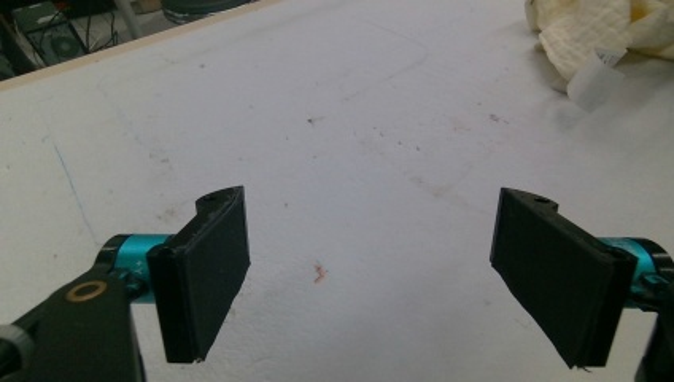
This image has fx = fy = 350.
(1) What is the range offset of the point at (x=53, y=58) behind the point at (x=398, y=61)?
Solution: 98.3 cm behind.
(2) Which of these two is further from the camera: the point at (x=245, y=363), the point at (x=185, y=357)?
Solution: My answer is the point at (x=245, y=363).
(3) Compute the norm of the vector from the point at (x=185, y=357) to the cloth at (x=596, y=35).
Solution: Straight line: 36.9 cm.
